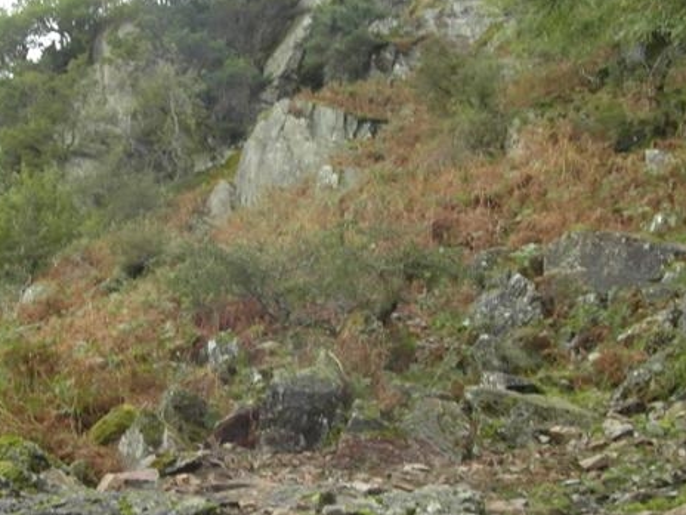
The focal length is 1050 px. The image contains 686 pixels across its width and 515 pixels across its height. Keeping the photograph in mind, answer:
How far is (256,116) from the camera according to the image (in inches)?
1110

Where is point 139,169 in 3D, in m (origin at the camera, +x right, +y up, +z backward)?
(-5.08, 2.19, -26.08)

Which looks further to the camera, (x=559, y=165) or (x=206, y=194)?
(x=206, y=194)

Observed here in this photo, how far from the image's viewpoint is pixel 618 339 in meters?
9.93

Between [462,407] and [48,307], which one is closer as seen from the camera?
[462,407]

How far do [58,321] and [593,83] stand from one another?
9.89m

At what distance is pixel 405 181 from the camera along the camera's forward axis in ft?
57.2

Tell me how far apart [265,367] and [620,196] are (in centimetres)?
578

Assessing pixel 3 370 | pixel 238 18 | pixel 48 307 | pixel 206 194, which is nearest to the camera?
pixel 3 370

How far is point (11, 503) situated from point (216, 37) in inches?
1098

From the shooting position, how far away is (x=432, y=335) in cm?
1098

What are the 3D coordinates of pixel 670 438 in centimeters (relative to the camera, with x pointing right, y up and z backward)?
(231, -129, -758)

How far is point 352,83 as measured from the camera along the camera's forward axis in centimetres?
2561

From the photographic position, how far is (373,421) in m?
8.37

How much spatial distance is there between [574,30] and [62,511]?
49.0ft

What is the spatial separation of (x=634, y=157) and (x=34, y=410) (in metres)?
9.37

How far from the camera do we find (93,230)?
1974cm

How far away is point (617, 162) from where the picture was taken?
14521mm

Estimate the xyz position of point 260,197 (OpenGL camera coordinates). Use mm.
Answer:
(-1702, 1219, -21614)

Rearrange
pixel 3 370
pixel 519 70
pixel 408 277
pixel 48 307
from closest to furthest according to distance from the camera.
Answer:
pixel 3 370
pixel 408 277
pixel 48 307
pixel 519 70

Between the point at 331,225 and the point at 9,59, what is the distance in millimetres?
23091

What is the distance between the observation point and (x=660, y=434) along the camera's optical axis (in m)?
7.73

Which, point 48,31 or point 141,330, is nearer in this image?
point 141,330
